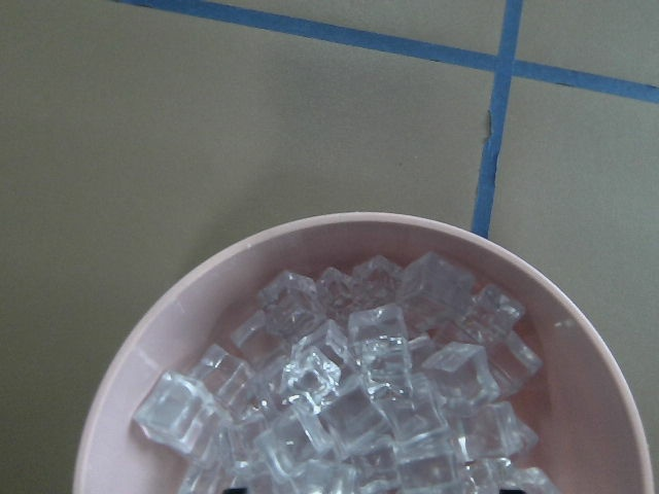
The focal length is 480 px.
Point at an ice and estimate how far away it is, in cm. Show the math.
Position in the image: (456, 369)
Edges: (446, 347), (481, 404)
Span in the image = √((481 − 446)² + (404 − 347)²) = 67 px
Real span ≈ 2.9 cm
Distance = focal length × real span ÷ span in the image = 480 × 2.9 ÷ 67 = 20.8 cm
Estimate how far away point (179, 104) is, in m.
0.270
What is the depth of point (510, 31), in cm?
28.0
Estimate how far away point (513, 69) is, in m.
0.279
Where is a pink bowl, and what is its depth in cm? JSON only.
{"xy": [580, 407], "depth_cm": 19.2}
